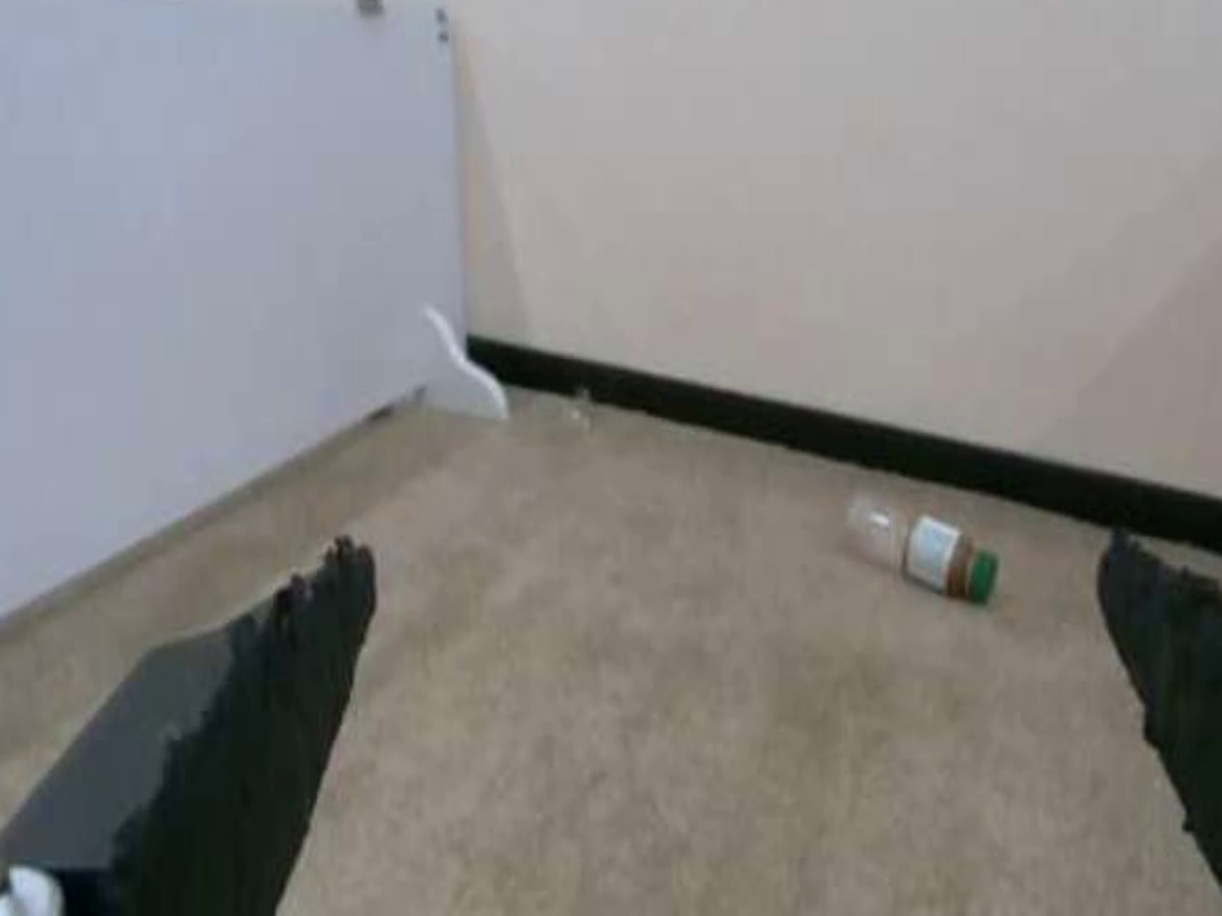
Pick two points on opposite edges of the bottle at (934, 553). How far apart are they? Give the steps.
True span ~ 17.9 cm
Edge pixels: (847, 516), (995, 580)
Span in the image = sqrt((995 - 847)**2 + (580 - 516)**2) = 161 px
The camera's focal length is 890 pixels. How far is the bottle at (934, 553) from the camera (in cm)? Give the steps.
Depth = focal length * true span / span in the image = 890 * 17.9 / 161 = 99.0 cm
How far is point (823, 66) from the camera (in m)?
1.081
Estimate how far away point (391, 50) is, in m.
1.150
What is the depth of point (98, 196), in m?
0.820
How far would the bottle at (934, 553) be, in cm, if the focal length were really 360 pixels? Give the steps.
Depth = focal length * true span / span in the image = 360 * 17.9 / 161 = 40.0 cm
